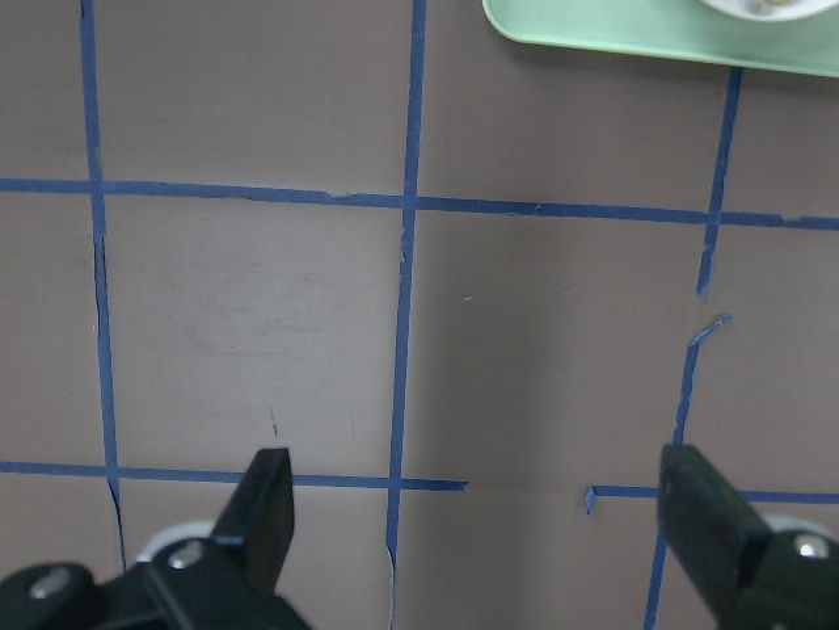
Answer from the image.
Distance from the end of the fingers to the light-green tray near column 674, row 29, please. Measure in mm. Answer in a sentence.
=> The distance from the fingertips to the light-green tray is 415mm.
